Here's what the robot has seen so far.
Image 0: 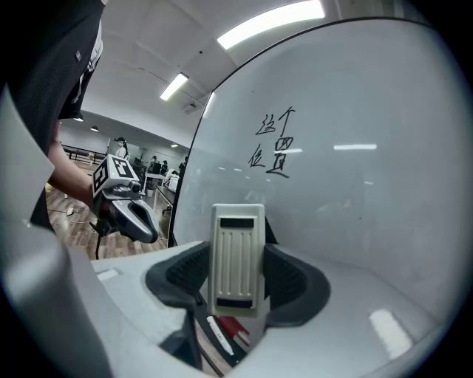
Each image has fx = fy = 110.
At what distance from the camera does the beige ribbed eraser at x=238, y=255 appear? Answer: 3.6 inches.
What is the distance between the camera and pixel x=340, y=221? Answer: 4.0 inches.
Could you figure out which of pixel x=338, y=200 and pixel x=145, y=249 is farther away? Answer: Pixel x=145, y=249.
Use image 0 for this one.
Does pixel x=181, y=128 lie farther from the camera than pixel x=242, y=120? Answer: Yes.
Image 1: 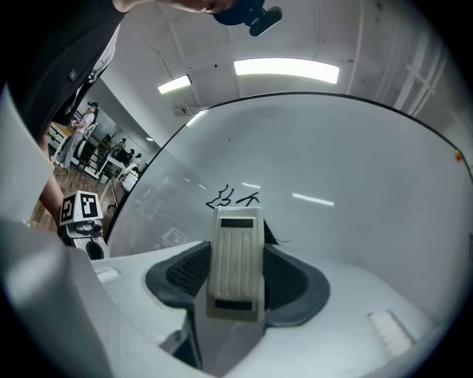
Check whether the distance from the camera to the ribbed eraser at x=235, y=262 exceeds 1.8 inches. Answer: Yes.
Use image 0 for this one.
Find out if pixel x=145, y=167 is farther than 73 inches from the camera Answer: Yes.
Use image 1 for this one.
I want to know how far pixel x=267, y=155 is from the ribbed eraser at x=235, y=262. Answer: 6.6 inches.
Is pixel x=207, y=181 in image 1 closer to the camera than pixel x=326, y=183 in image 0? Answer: No.
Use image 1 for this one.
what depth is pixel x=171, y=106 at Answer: 121.9 inches.
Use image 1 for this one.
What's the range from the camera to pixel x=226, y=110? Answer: 15.2 inches.
